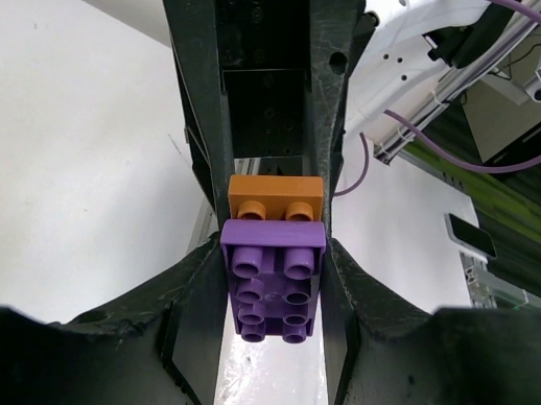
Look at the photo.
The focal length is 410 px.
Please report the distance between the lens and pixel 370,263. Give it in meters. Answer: approx. 0.719 m
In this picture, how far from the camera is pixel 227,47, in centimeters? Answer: approx. 17.9 cm
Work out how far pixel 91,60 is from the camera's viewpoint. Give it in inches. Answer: approx. 26.2 in
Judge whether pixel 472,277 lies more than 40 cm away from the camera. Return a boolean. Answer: true
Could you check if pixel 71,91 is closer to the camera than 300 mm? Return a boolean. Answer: false
